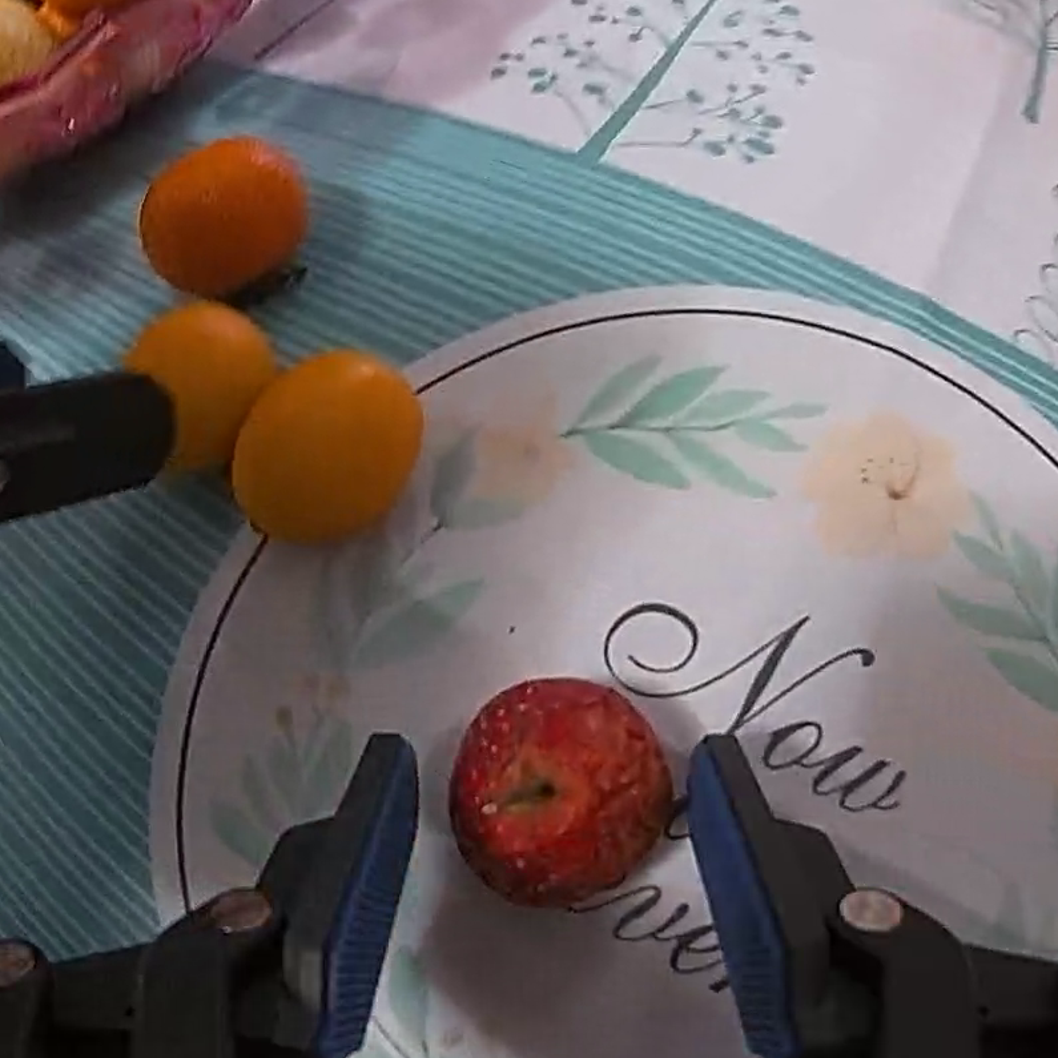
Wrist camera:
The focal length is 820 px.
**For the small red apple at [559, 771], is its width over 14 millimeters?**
yes

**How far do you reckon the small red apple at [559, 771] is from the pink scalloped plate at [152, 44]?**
180 millimeters

